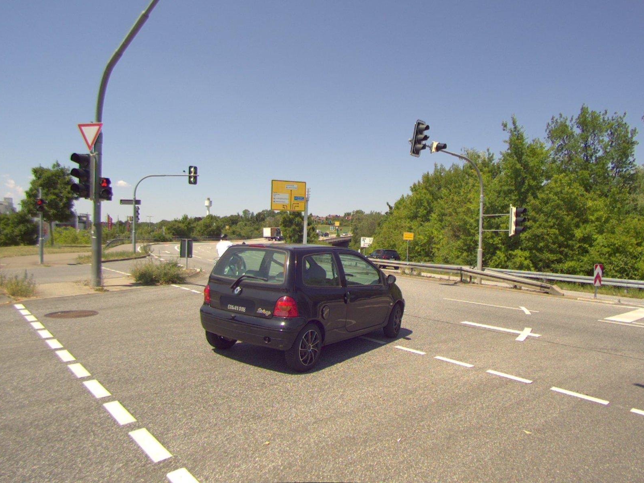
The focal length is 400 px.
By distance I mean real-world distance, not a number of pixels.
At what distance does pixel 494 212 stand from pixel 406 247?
11.8 metres

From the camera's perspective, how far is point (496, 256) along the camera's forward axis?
2593 cm

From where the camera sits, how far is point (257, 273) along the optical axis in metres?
4.22

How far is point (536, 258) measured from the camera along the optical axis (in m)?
24.0

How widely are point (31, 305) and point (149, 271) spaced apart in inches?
167

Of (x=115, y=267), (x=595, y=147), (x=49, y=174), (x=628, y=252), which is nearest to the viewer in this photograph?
(x=115, y=267)

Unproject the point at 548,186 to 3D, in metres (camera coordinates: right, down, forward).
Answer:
(13.91, -3.24, 24.44)

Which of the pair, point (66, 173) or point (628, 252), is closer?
point (628, 252)

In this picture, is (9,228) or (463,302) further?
(9,228)

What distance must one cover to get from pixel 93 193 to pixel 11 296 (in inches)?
140

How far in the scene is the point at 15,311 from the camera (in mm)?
6880

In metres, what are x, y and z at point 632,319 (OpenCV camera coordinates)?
(7.16, 1.73, 9.18)

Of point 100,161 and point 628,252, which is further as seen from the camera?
point 628,252

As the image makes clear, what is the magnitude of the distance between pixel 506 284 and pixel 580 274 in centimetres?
594

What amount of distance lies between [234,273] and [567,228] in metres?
23.6

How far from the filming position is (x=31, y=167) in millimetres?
37083

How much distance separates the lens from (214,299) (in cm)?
424

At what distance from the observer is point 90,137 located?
10.9 m

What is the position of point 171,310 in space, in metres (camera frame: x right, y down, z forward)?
(-3.01, 1.33, 7.89)

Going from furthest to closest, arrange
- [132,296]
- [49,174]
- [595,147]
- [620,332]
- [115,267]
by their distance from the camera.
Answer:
[49,174] → [595,147] → [115,267] → [132,296] → [620,332]

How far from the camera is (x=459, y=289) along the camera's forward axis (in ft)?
48.3

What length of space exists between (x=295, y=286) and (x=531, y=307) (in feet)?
27.8

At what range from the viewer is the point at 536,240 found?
23497 mm
